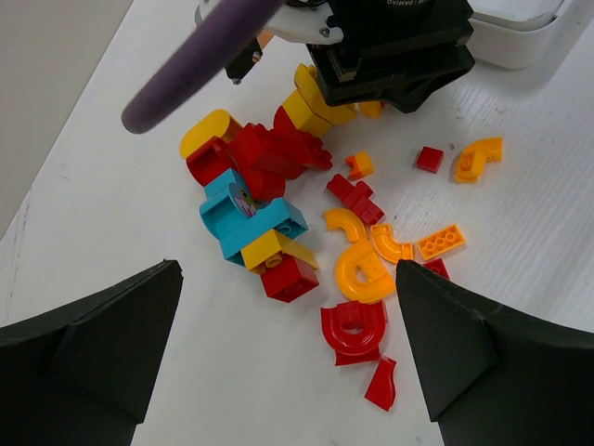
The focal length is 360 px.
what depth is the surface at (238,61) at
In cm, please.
About 20.1 cm
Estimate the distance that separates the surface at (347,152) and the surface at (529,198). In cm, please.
About 14.5 cm
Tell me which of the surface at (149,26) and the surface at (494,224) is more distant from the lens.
The surface at (149,26)
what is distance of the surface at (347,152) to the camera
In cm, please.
About 32.2 cm
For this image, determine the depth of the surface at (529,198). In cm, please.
About 25.6 cm
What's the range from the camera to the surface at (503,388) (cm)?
About 7.2 cm
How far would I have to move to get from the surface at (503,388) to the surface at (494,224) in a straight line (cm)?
About 21.8 cm
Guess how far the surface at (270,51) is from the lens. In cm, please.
About 38.2 cm
